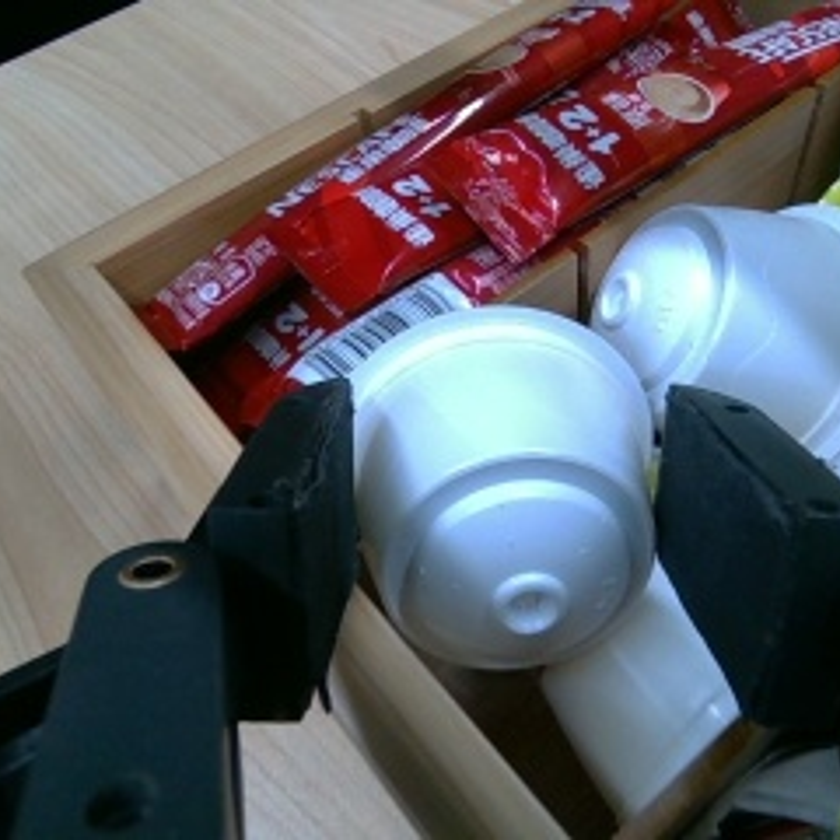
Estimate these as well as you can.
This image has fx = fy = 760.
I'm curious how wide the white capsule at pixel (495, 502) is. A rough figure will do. approx. 3cm
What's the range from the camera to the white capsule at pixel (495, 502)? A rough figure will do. approx. 8cm
